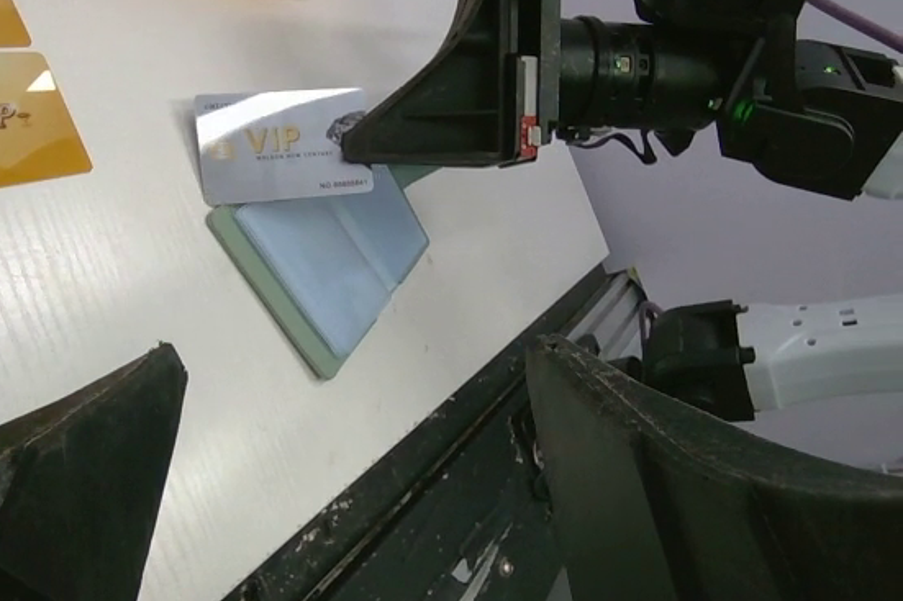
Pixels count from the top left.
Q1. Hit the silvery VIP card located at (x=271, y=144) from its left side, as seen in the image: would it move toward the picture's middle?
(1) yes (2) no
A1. (1) yes

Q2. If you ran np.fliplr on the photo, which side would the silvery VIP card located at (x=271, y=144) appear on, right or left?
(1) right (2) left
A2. (1) right

